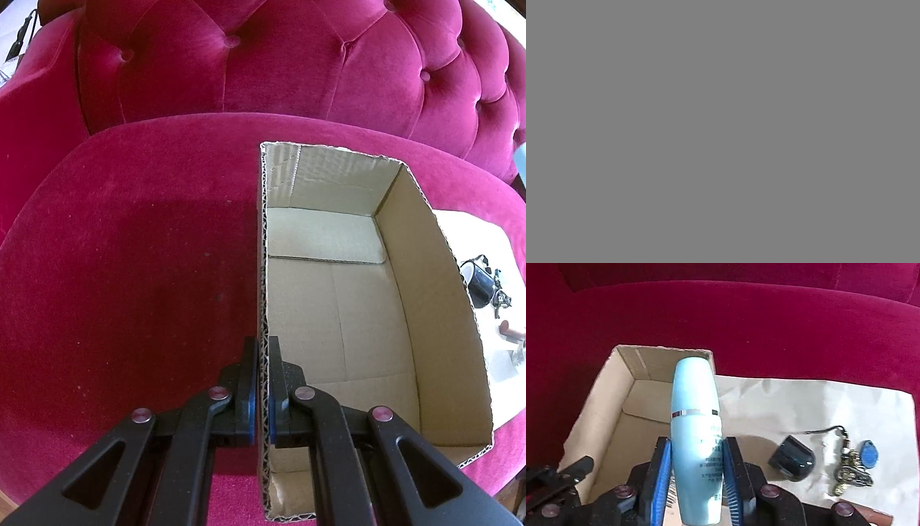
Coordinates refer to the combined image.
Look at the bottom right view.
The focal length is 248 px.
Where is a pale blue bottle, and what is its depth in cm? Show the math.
Location: (696, 424)
Endpoints: (671, 443), (722, 440)
Size in pixels = √((722 − 671)² + (443 − 440)²) = 51 px
Real size ≈ 2.4 cm
Depth = focal length × real size ÷ size in pixels = 248 × 2.4 ÷ 51 = 11.7 cm
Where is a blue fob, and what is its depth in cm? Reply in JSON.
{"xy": [869, 458], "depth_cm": 21.8}
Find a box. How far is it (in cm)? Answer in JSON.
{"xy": [605, 419], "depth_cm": 26.6}
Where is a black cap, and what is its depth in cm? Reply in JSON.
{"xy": [794, 458], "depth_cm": 21.1}
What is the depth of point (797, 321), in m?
0.349
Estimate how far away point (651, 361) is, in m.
0.282
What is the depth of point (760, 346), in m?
0.331
